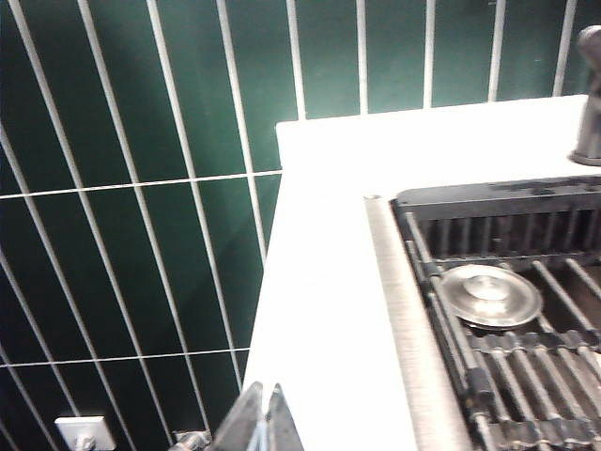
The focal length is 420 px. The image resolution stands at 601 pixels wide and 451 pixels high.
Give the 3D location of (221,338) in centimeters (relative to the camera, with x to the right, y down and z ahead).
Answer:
(-14.3, 18.4, 69.9)

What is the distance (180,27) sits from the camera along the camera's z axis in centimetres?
48.7

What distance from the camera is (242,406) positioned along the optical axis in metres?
0.085

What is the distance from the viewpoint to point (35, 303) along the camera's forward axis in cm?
67.0

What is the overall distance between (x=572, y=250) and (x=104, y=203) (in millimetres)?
570

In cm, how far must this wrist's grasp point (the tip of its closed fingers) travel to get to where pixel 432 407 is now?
14.6

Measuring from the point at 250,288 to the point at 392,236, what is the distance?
34.0 cm

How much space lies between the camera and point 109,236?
614 mm

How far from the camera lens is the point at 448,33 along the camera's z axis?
0.486 metres

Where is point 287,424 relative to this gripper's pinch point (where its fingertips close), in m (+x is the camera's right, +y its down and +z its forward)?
(0.005, 0.000, -0.013)

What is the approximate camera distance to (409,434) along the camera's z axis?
0.198 meters

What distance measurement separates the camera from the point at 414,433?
0.201 metres

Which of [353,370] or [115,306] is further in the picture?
[115,306]

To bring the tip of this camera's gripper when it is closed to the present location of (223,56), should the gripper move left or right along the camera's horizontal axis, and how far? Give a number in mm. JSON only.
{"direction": "left", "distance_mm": 90}

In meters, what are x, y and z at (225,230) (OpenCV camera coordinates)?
(-0.118, 0.006, 0.606)

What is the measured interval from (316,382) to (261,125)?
0.378 meters

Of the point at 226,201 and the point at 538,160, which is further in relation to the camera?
the point at 226,201

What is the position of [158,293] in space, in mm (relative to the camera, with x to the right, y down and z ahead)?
(-232, 103, 659)

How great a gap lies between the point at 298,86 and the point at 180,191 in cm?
21.1

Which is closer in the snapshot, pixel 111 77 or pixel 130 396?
pixel 111 77

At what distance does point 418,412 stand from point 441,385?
0.071 ft

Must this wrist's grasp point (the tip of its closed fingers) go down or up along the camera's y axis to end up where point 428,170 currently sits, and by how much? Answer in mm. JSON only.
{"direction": "up", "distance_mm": 104}

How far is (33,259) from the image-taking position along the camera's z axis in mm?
634

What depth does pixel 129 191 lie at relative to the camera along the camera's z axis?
581 mm

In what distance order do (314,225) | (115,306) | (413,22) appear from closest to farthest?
(314,225), (413,22), (115,306)

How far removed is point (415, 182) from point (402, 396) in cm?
29.5

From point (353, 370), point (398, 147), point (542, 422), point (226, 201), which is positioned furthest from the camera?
point (226, 201)
